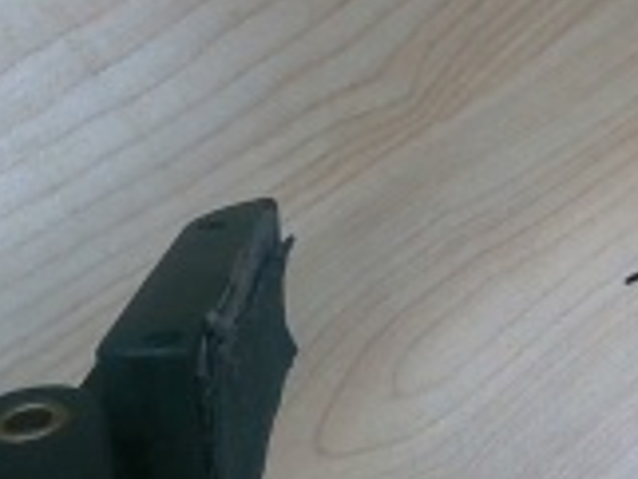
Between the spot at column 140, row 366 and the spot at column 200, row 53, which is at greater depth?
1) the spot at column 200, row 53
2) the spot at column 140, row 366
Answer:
1
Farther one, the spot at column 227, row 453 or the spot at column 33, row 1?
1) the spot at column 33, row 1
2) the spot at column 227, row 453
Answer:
1
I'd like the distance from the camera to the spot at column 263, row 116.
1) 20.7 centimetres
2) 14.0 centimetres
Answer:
1
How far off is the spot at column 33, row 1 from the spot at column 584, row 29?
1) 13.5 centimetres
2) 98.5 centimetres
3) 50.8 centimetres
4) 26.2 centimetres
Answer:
1
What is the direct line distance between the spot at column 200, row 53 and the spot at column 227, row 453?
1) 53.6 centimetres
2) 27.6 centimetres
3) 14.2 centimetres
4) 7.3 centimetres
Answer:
3
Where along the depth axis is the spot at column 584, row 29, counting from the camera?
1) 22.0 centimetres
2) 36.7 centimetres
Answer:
1
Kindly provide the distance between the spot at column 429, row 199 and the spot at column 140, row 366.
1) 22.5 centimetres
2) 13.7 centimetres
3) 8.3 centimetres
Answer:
2
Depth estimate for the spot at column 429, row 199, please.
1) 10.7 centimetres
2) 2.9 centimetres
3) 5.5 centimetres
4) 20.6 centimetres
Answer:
4
